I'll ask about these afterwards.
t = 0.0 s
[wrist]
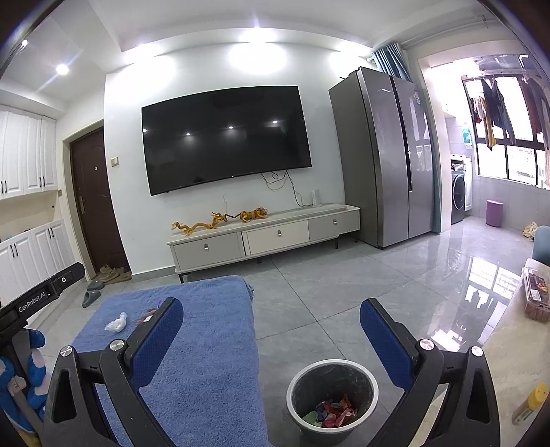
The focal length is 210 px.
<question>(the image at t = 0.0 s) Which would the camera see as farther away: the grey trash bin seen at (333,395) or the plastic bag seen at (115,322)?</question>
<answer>grey trash bin</answer>
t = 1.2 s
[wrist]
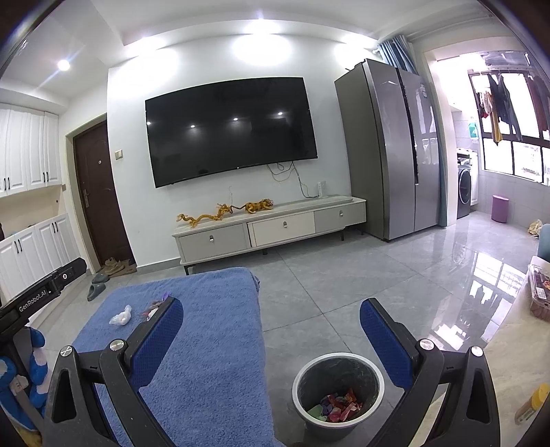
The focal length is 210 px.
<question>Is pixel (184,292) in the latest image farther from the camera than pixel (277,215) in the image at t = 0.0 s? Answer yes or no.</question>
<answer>no</answer>
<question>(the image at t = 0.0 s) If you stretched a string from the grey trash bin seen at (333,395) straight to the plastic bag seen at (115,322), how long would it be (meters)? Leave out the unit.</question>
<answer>0.73</answer>
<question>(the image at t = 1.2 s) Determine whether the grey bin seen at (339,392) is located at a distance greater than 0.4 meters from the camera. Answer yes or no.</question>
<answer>yes</answer>
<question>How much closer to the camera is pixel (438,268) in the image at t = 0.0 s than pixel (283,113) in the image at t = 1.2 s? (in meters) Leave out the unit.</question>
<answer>0.44</answer>
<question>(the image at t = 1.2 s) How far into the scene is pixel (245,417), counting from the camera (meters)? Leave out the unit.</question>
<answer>0.24</answer>
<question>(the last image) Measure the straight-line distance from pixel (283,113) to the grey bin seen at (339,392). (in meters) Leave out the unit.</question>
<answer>2.10</answer>
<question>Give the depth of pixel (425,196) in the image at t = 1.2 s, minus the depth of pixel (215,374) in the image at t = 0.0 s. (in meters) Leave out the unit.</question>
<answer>1.41</answer>
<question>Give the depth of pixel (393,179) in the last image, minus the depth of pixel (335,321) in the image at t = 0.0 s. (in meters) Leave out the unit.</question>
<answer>0.51</answer>
